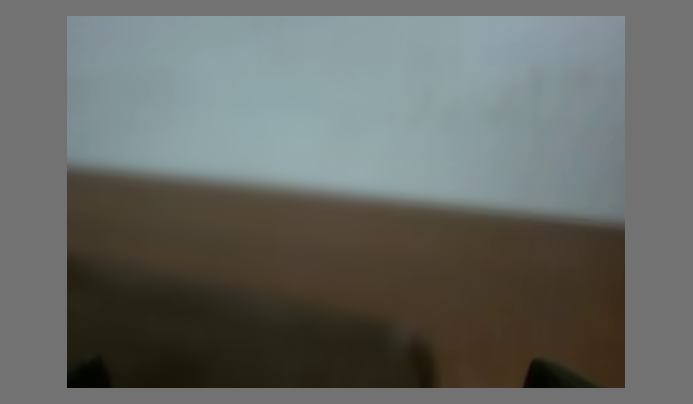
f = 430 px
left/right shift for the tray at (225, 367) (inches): left: 3
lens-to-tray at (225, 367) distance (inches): 13
